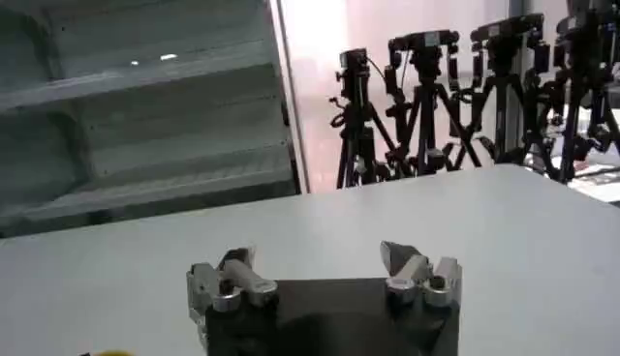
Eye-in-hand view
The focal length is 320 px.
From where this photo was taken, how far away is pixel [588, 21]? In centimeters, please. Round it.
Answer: 101 cm.
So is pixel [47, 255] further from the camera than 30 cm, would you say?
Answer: Yes.
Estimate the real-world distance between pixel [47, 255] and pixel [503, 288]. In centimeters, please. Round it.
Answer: 65 cm.
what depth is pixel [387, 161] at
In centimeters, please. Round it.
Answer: 117 cm.
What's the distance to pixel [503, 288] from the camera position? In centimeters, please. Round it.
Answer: 29 cm.
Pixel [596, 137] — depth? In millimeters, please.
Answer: 1038 mm.
